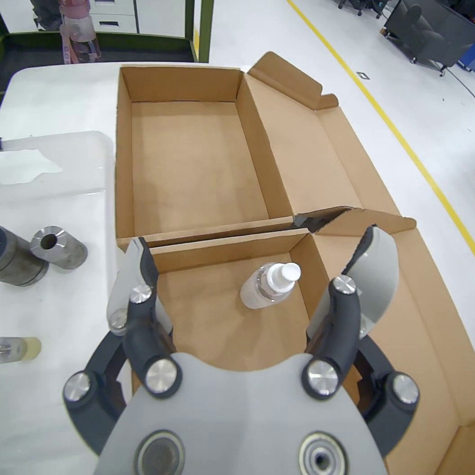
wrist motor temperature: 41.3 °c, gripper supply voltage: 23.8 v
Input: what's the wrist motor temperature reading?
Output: 41.3 °c
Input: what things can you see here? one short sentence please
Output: there are two open cardboard boxes, a small bottle, some metal cylinders, a clear plastic tray or lid and the gripper.
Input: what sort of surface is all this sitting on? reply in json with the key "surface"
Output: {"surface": "white tabletop"}
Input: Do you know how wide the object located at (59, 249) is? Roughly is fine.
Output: The real width of the object located at (59, 249) is roughly 4 centimetres.
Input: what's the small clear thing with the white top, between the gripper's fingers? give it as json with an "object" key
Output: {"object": "small plastic bottle"}
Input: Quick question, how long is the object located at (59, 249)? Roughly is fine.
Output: The longest measurement of the object located at (59, 249) is around 6 centimetres.
